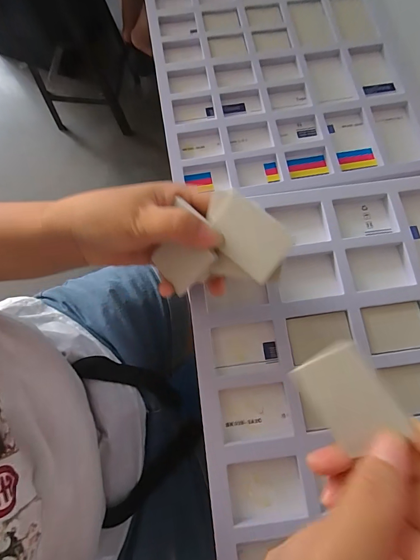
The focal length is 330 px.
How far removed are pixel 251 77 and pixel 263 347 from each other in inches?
14.55

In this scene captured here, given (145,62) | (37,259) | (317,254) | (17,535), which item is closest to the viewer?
(17,535)

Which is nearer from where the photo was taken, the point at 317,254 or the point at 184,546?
the point at 317,254

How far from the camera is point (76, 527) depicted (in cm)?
25.0

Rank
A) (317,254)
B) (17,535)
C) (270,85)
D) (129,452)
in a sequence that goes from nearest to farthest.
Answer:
(17,535), (317,254), (129,452), (270,85)

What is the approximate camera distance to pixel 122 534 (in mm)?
333

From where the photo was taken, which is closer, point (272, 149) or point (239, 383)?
point (239, 383)

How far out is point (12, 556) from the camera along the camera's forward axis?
0.181m

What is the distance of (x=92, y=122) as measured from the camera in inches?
49.29

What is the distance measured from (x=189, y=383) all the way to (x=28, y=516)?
332 millimetres

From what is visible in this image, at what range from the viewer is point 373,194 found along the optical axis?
1.017ft

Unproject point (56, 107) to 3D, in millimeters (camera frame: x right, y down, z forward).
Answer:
(-583, -658, 1213)

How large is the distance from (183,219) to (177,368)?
336mm

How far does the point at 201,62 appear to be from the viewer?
0.439 meters

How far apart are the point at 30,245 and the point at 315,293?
23.0cm

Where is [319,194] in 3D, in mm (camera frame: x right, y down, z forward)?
(105, -83, 307)

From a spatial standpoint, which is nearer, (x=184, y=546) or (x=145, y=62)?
(x=184, y=546)

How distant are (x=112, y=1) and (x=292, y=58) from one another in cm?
77.7

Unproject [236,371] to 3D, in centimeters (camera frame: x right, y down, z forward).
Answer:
(2.3, 7.5, 28.1)

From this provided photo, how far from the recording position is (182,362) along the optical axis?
0.508m

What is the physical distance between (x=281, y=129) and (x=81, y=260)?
0.322 m

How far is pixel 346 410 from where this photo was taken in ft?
0.571

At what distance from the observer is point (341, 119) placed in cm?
43.1
